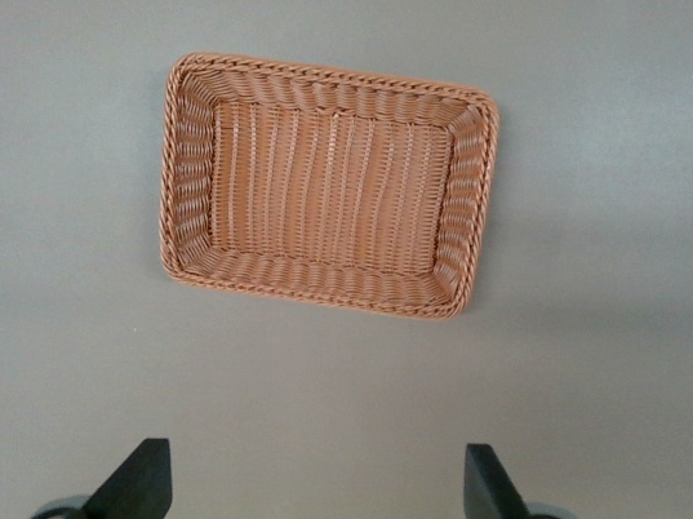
How far does the arm still need to advance before the fingertips are even with the brown basket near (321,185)?

42.0 centimeters.

